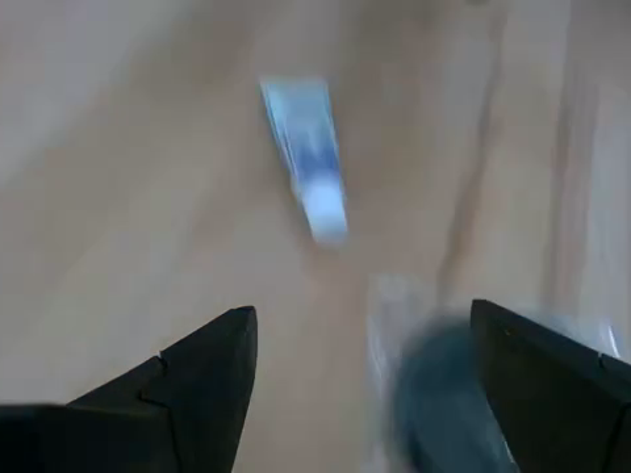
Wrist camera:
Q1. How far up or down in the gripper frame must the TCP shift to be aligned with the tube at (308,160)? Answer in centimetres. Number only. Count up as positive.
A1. 2.1

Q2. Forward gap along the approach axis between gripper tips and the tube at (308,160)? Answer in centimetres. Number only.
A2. 11.6

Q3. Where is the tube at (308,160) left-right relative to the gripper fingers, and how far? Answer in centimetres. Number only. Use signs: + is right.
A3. -1.7

